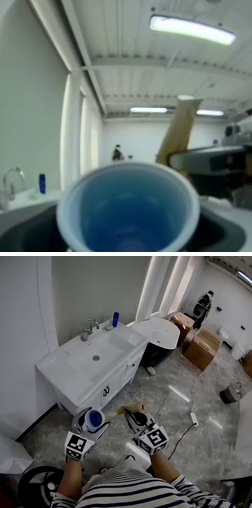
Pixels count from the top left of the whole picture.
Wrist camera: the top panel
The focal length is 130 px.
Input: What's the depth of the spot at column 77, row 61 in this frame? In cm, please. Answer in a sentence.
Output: The range from the camera to the spot at column 77, row 61 is 190.7 cm.
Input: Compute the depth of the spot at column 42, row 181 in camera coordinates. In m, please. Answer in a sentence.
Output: The camera sees the spot at column 42, row 181 at a depth of 0.886 m.
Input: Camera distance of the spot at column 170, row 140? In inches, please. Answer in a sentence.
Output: The z-distance from the camera to the spot at column 170, row 140 is 7.3 in.
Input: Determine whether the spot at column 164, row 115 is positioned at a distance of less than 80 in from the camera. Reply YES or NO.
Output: NO
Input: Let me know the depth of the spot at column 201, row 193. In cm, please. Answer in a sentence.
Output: In this image, the depth of the spot at column 201, row 193 is roughly 18.0 cm.
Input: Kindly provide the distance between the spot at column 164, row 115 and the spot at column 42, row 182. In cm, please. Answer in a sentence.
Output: Measured in 3D, the distance from the spot at column 164, row 115 to the spot at column 42, row 182 is 436.1 cm.
